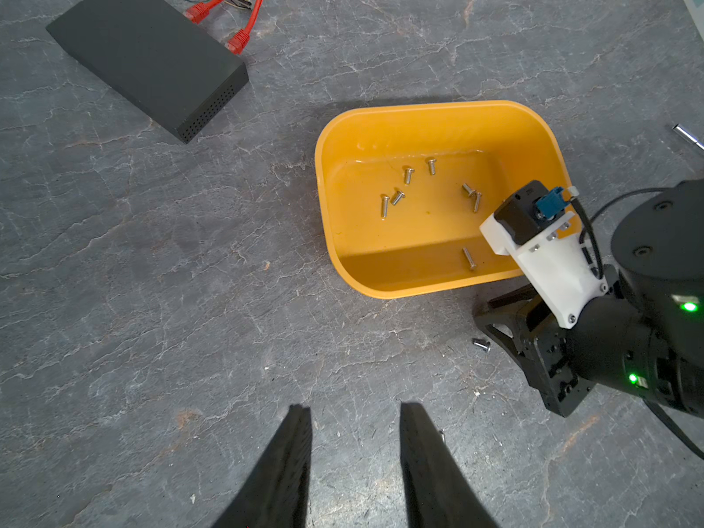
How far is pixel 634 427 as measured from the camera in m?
0.319

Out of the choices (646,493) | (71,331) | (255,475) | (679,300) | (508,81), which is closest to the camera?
(255,475)

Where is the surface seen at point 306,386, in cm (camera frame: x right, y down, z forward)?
(-4.2, 10.6, 27.6)

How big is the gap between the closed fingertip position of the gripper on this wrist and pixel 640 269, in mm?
145

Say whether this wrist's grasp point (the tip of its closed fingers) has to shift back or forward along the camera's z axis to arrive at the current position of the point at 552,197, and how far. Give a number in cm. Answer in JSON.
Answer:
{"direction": "forward", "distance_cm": 10.2}

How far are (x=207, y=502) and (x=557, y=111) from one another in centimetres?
56.2

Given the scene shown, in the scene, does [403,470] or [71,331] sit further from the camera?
[71,331]

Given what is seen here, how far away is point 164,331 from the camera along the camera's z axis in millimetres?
266

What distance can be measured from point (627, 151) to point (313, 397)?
1.630ft

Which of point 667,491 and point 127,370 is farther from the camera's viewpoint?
point 667,491

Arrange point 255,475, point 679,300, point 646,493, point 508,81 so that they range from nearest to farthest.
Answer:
1. point 255,475
2. point 679,300
3. point 646,493
4. point 508,81

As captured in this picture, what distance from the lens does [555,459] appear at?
0.982 feet

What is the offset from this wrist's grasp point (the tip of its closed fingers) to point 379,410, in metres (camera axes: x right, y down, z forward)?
(0.026, 0.081, 0.186)

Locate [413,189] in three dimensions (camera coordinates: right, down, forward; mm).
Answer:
(69, -78, 329)

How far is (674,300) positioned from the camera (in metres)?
0.126

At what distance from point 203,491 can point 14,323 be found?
8.23 inches

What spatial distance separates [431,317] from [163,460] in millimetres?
266

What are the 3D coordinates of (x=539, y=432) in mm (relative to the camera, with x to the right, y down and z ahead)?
(189, 158, 302)

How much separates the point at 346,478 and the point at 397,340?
12.3 centimetres

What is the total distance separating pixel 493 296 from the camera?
32.3 centimetres

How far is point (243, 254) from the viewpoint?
0.290 meters

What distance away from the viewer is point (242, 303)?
0.922 ft

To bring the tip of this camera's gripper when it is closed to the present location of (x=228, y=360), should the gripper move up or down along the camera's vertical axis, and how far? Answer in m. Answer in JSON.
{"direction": "down", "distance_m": 0.033}

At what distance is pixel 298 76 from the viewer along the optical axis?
33.7 cm

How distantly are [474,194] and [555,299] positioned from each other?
164 millimetres

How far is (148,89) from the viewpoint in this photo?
27.9cm

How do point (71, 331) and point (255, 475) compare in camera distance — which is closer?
point (255, 475)
